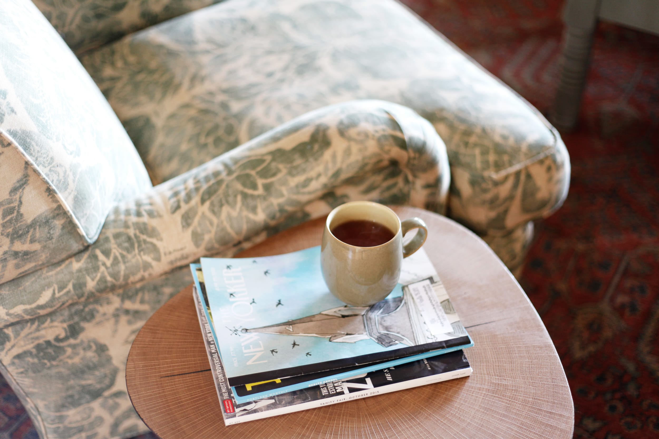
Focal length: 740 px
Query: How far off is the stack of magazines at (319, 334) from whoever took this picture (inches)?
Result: 30.8
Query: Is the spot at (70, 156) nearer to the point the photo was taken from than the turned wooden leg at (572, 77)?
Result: Yep
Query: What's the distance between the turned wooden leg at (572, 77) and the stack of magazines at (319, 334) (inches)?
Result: 47.3
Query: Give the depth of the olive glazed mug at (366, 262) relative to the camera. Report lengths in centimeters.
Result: 75.6
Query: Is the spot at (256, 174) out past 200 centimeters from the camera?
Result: Nope
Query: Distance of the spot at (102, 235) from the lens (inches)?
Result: 35.3
